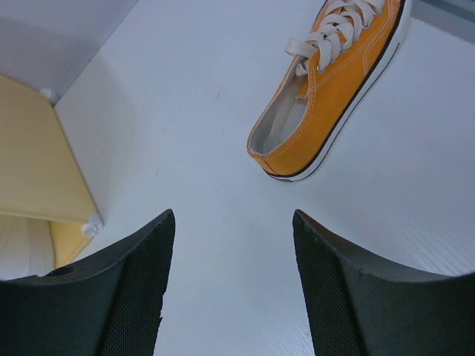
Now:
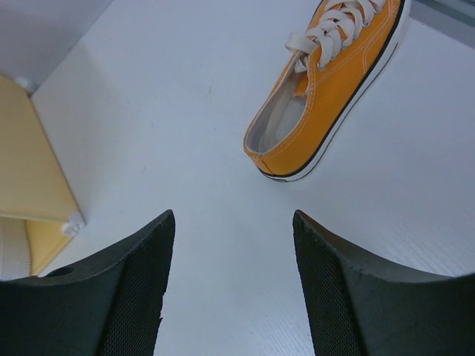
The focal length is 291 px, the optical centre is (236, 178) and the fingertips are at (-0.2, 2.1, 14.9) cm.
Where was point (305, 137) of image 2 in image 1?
[307, 138]
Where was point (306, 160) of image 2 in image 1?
[309, 160]
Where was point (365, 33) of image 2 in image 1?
[365, 35]
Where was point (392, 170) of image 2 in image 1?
[396, 169]
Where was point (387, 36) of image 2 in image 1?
[387, 37]
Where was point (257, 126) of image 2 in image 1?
[260, 128]
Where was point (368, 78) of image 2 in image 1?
[370, 78]
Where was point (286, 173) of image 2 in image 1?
[289, 173]
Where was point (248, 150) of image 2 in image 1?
[251, 151]
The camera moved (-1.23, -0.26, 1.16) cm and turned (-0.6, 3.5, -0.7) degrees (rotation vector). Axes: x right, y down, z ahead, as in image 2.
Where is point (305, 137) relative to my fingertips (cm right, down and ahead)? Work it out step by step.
Same point in image 1: (307, 138)
Lens distortion: small
Without the rotation = (307, 138) rotated by (0.6, -3.5, 0.7) degrees = (289, 136)
Disparity in x = 289 − 305 = -16 px
Pixels from centre = 289 − 236 = 53 px
Depth = (focal length × move right − pixels from centre × move ahead) / disparity = (291 × (-1.23) − 53 × 1.16) / (-16) = (-357.93 − 61.48) / (-16) = -419.41 / (-16) = 26.2 cm
Right of the camera = (x − centre x) × depth / focal length = (305 − 236) × 26.2 / 291 = 6.2 cm
Down from the camera = (y − centre y) × depth / focal length = (137 − 178) × 26.2 / 291 = -3.7 cm
From the fingertips = (right, down, depth) − fingertips = (6.2, -3.7, 26.2) − (-0.2, 2.1, 14.9) = (6.4, -5.8, 11.3) cm
Between the fingers? no
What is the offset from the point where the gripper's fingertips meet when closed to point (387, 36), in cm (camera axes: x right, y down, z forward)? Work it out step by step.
Same point in image 1: (387, 37)
Lens distortion: small
Without the rotation = (387, 37) rotated by (0.6, -3.5, 0.7) degrees = (367, 39)
Disparity in x = 367 − 387 = -20 px
Pixels from centre = 367 − 236 = 131 px
Depth = (focal length × move right − pixels from centre × move ahead) / disparity = (291 × (-1.23) − 131 × 1.16) / (-20) = (-357.93 − 151.96) / (-20) = -509.89 / (-20) = 25.5 cm
Right of the camera ≈ 13.4 cm
Down from the camera ≈ -12.6 cm
From the fingertips = (right, down, depth) − fingertips = (13.4, -12.6, 25.5) − (-0.2, 2.1, 14.9) = (13.6, -14.7, 10.6) cm
Between the fingers? no
